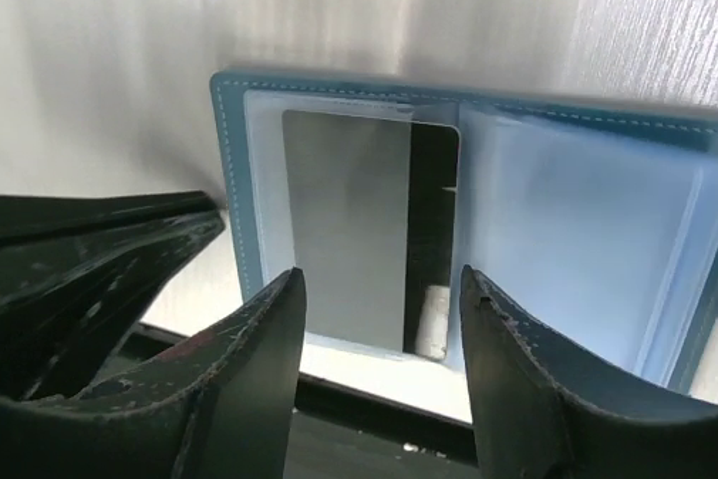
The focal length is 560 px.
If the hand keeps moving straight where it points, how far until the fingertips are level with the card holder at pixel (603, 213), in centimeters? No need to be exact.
2 centimeters or so.

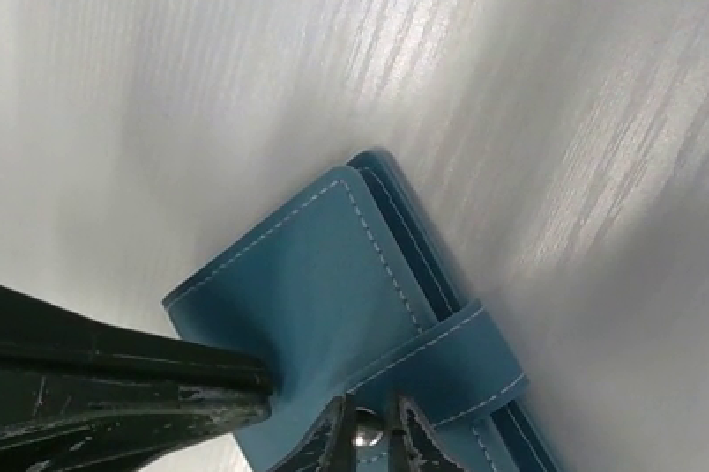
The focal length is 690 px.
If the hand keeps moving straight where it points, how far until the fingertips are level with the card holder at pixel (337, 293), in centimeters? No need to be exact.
2 centimeters or so.

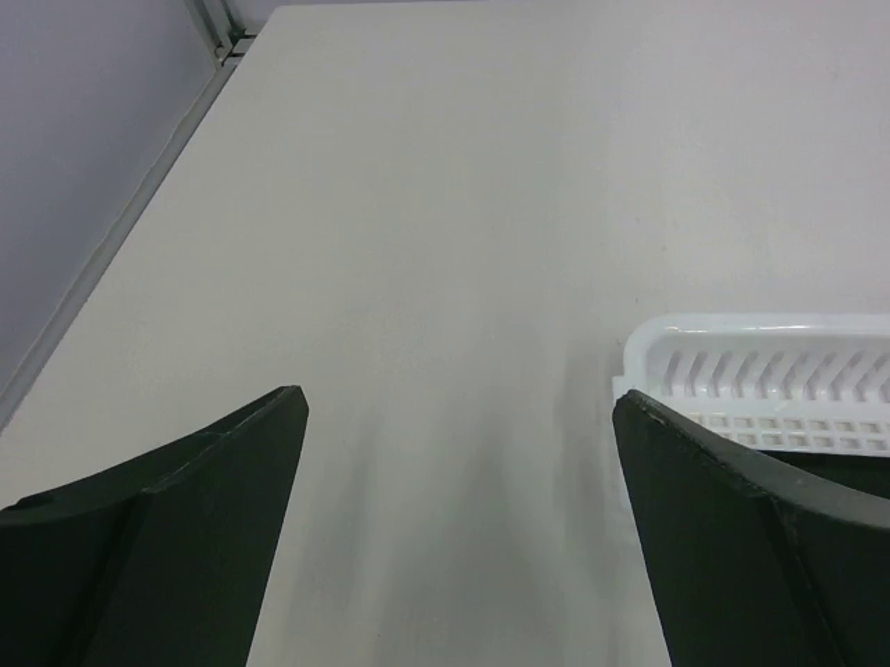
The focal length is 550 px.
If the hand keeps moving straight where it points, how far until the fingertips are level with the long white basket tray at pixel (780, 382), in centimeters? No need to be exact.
5 centimeters or so.

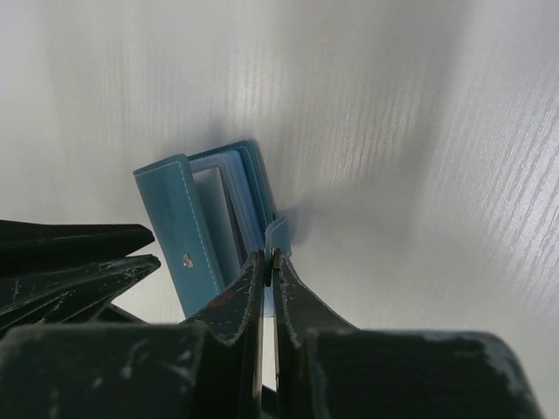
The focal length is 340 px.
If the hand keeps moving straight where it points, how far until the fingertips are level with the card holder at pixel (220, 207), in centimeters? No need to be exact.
3 centimeters or so.

